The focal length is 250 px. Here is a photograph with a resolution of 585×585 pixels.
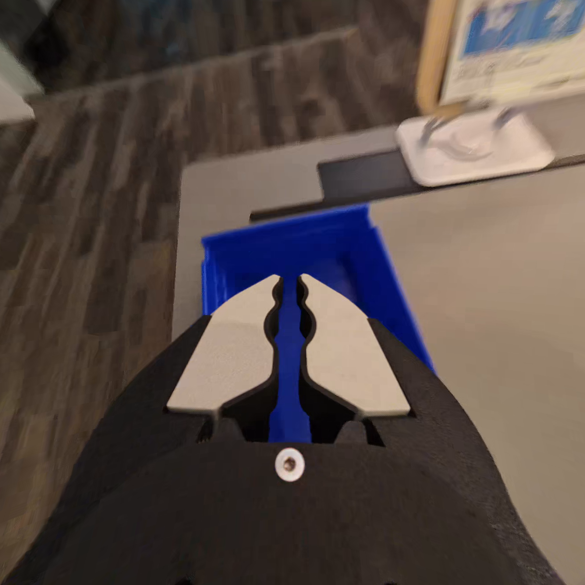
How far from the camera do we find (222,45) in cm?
219.8

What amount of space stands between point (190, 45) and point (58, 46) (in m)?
1.35

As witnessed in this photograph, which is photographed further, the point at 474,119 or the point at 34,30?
the point at 34,30

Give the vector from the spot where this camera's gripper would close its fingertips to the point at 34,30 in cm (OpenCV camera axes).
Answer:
(-236.5, -239.1, 210.4)

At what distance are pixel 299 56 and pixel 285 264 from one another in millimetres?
2450

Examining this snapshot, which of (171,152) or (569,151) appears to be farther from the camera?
(171,152)

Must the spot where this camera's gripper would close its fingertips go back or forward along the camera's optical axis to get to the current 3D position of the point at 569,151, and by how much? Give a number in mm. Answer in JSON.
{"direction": "forward", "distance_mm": 278}

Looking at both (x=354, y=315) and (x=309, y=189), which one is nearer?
(x=354, y=315)

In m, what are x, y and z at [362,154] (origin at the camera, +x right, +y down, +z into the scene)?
(0.135, -0.267, 0.473)

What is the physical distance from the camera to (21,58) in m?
2.22

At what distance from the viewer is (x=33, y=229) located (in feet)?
5.02

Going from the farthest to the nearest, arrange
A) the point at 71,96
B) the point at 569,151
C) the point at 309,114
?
the point at 71,96
the point at 309,114
the point at 569,151

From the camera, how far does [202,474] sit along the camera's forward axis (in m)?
0.05

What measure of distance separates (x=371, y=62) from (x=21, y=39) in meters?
3.07

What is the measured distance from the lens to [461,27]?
0.26 metres

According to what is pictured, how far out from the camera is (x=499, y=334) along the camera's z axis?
0.32 metres

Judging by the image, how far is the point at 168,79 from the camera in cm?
206.5

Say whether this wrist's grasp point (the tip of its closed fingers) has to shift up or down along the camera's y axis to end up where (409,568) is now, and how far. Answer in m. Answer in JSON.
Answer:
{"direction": "down", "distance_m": 0.050}

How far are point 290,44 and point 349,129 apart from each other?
4.045ft

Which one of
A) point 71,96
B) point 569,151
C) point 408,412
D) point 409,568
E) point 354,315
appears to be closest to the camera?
point 409,568

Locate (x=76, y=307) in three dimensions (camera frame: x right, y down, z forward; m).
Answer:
(-1.108, 0.079, 1.260)

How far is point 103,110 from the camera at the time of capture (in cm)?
199.2

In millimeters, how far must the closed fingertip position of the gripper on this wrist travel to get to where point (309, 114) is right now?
1938

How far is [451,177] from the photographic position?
42.3 centimetres

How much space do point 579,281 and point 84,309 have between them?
5.645 ft

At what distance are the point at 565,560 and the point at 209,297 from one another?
0.44 metres

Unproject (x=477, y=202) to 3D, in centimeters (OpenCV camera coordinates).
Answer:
(30.4, -14.8, 40.3)
